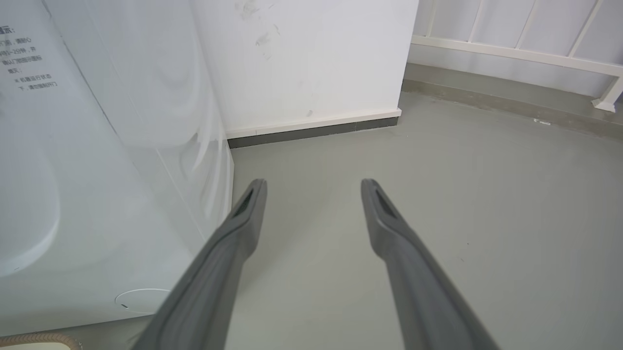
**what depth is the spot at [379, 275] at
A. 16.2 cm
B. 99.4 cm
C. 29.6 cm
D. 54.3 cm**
D

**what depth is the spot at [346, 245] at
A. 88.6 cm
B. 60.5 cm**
B

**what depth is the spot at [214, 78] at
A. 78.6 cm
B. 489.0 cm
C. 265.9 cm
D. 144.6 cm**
A

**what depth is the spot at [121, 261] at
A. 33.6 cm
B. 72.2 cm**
A

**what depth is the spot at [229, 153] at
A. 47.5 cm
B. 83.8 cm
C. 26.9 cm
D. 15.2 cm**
B

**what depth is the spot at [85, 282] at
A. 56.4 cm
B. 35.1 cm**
B

